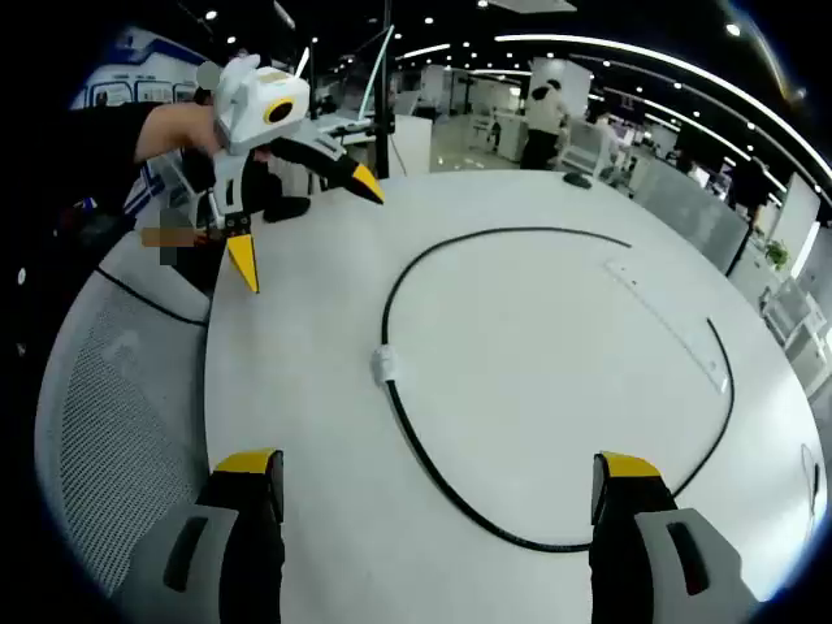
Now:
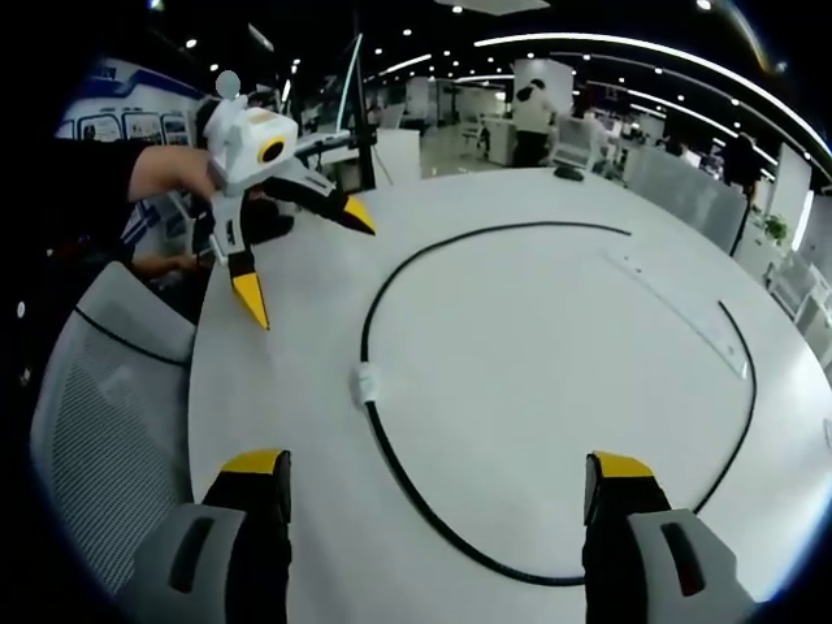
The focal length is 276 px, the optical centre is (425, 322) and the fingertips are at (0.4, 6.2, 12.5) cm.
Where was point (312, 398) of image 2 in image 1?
[334, 376]
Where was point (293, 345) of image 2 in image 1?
[310, 325]
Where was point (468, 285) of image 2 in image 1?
[481, 278]
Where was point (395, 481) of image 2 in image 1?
[412, 453]
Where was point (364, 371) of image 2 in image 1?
[385, 352]
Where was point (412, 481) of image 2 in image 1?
[428, 455]
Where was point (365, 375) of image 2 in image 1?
[386, 356]
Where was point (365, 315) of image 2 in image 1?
[385, 301]
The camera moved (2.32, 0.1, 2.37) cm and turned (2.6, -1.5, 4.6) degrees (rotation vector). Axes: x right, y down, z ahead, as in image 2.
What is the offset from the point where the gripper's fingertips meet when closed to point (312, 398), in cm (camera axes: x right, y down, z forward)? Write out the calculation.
Match in image 1: (334, 376)
Lens distortion: too large to triangulate
Depth by eye: about 20.8 cm
Right of the camera: about -9.3 cm
Down from the camera: about 6.3 cm
From the fingertips = (right, down, depth) - fingertips = (-9.3, 6.3, 20.8) - (0.4, 6.2, 12.5) = (-9.7, 0.1, 8.3) cm
Between the fingers? no
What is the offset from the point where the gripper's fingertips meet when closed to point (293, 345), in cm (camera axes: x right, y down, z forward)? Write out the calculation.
Match in image 1: (310, 325)
Lens distortion: too large to triangulate
Depth by eye: about 25.0 cm
Right of the camera: about -13.1 cm
Down from the camera: about 2.3 cm
From the fingertips = (right, down, depth) - fingertips = (-13.1, 2.3, 25.0) - (0.4, 6.2, 12.5) = (-13.5, -3.9, 12.5) cm
Between the fingers? no
